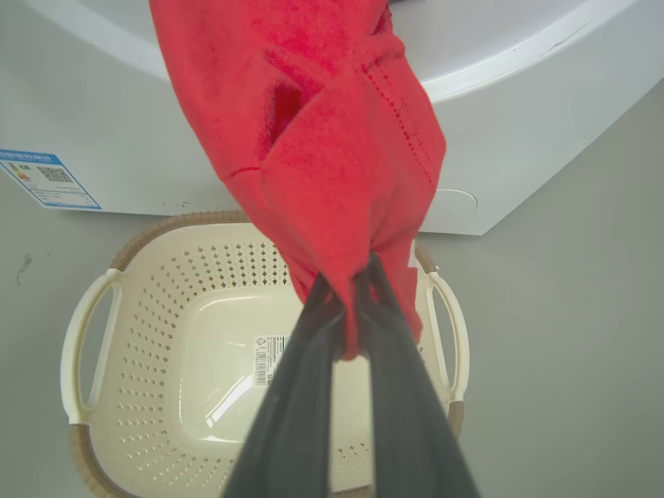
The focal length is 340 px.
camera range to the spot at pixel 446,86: 27.5 cm
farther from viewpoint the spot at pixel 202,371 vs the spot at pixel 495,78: the spot at pixel 202,371
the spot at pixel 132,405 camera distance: 31.7 cm
